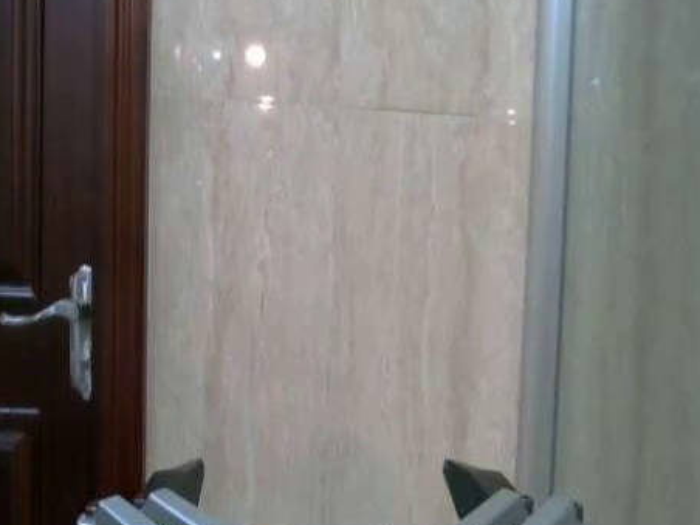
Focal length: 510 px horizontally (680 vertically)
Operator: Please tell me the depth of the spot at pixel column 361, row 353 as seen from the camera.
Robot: About 69.1 cm
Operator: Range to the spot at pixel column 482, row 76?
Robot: About 72.2 cm
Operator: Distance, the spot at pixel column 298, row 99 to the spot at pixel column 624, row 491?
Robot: About 61.3 cm
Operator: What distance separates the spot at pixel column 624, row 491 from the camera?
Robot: About 72.6 cm
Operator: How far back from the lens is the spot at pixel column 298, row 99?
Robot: About 68.2 cm
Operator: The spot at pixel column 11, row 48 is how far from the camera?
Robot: About 71.7 cm
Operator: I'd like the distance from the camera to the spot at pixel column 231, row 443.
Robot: About 66.2 cm
